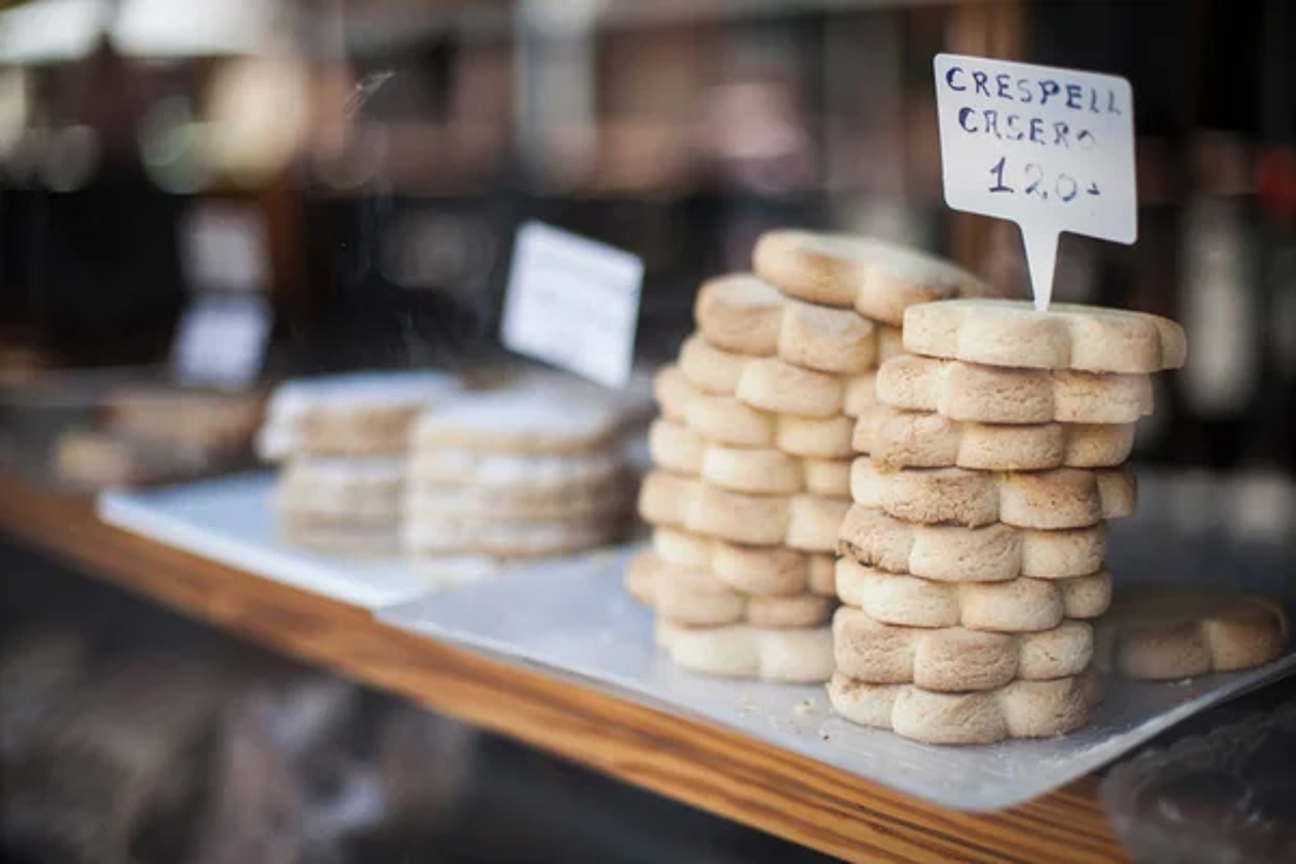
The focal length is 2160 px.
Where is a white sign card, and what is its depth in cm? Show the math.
Pixel: (1037, 152)
Opposite edges: (938, 55), (1130, 243)
Size in pixels = √((1130 − 938)² + (243 − 55)²) = 269 px
Actual size ≈ 8.6 cm
Depth = focal length × actual size ÷ size in pixels = 2160 × 8.6 ÷ 269 = 69.1 cm
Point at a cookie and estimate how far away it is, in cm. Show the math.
Pixel: (988, 443)
Opposite edges: (854, 437), (1132, 448)
Size in pixels = √((1132 − 854)² + (448 − 437)²) = 278 px
Actual size ≈ 8.5 cm
Depth = focal length × actual size ÷ size in pixels = 2160 × 8.5 ÷ 278 = 66.0 cm
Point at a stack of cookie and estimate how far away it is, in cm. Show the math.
Pixel: (770, 452)
Opposite edges: (705, 672), (830, 236)
Size in pixels = √((830 − 705)² + (672 − 236)²) = 454 px
Actual size ≈ 15.6 cm
Depth = focal length × actual size ÷ size in pixels = 2160 × 15.6 ÷ 454 = 74.2 cm
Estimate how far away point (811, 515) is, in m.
0.732
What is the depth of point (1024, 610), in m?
0.657
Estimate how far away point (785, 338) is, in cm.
73.1
